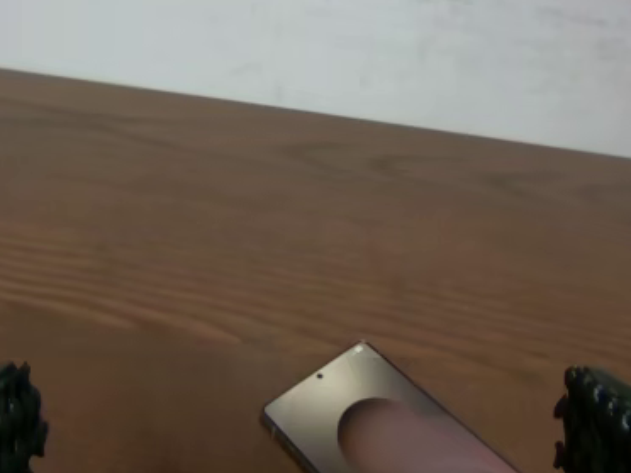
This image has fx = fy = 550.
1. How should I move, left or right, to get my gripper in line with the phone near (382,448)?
For alignment with the phone near (382,448), the direction of travel is right.
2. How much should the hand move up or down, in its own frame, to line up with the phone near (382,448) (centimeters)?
The gripper's vertical error to the phone near (382,448), expressed in its own frame, is 14.8 cm down.
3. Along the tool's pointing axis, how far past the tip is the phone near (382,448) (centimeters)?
Ignoring sideways offset, the phone near (382,448) is ahead of the fingertips along the gripper's pointing direction by 11.2 cm.
